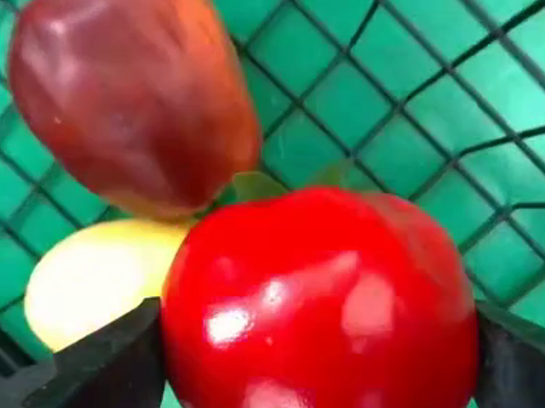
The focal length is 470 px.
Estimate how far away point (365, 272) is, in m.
0.080
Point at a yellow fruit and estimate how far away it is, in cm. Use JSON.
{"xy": [99, 279], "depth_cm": 14.0}
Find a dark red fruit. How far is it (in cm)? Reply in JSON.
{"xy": [135, 92], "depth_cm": 11.9}
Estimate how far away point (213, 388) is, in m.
0.084
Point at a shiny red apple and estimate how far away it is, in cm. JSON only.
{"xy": [322, 332], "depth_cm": 7.8}
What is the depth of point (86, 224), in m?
0.199
